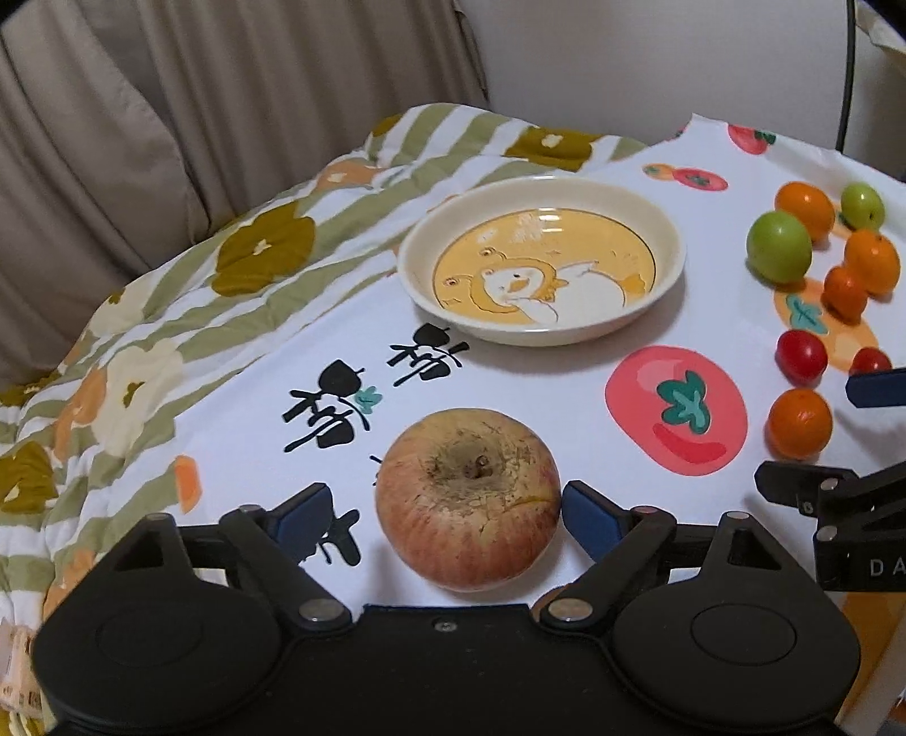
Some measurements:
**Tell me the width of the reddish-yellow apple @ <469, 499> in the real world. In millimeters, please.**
65 mm

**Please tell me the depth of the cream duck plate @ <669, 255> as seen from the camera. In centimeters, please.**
23.6 cm

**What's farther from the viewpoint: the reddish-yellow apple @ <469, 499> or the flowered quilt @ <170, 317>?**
The flowered quilt

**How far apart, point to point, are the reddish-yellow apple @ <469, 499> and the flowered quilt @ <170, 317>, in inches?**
34.5 in

